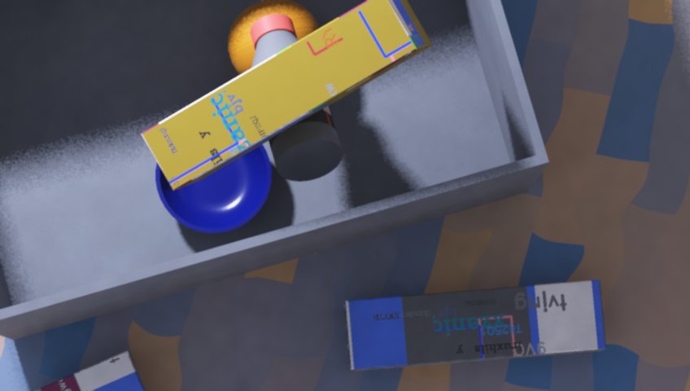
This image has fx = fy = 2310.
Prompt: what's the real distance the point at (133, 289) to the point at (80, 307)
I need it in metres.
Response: 0.04 m

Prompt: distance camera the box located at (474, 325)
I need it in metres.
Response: 1.60 m

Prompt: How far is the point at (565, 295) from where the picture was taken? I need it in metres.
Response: 1.60 m

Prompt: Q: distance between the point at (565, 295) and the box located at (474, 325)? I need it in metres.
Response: 0.07 m

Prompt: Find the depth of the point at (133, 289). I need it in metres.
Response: 1.52 m

